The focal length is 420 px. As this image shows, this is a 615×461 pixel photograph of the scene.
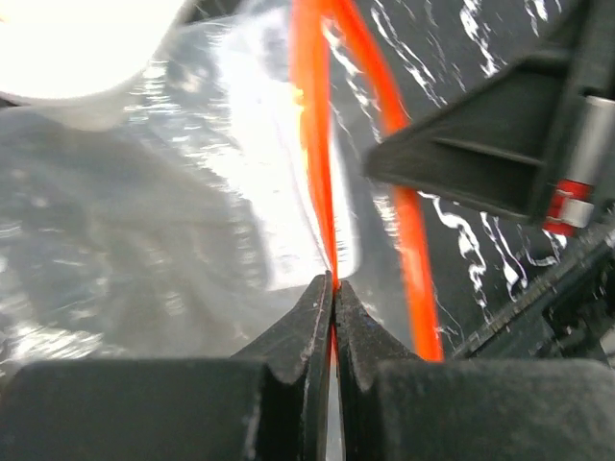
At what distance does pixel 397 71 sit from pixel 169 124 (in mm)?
208

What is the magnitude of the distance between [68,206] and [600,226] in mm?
519

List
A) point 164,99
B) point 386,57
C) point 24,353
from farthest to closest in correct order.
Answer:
point 386,57
point 164,99
point 24,353

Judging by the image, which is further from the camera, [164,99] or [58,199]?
[164,99]

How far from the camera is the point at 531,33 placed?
17.18 inches

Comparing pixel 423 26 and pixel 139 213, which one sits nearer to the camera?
pixel 139 213

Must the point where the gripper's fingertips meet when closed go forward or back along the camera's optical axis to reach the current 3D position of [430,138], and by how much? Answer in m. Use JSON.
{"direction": "forward", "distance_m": 0.029}

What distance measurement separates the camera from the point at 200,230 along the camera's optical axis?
31.9cm

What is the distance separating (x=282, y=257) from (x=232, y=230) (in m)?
0.044

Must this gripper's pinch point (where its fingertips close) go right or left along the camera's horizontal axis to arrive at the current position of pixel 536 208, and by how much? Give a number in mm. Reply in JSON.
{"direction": "right", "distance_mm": 77}

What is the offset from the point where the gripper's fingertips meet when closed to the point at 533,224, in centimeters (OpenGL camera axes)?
(7.8, 2.3, -0.4)

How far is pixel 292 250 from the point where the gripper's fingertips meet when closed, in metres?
0.191

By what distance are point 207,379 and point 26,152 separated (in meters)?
0.320

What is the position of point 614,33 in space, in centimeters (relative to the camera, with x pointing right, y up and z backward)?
(10.0, 6.5, -12.7)

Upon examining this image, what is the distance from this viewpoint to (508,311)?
0.398 m

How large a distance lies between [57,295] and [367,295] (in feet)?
0.752

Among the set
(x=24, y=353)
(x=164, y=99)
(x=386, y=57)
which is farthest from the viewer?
(x=386, y=57)

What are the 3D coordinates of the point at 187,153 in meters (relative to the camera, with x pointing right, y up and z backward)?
(-0.089, 0.058, -0.321)

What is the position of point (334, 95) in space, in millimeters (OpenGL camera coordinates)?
(24, 117, -361)

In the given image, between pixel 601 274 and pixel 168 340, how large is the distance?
43.6 centimetres

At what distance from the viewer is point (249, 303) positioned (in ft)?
1.066

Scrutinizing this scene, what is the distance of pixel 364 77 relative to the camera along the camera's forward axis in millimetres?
372

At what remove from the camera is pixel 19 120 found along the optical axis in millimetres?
291

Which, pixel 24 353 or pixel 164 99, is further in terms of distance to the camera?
pixel 164 99

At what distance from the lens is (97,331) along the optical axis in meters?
0.293

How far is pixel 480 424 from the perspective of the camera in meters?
0.030

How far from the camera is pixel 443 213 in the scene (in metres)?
0.383
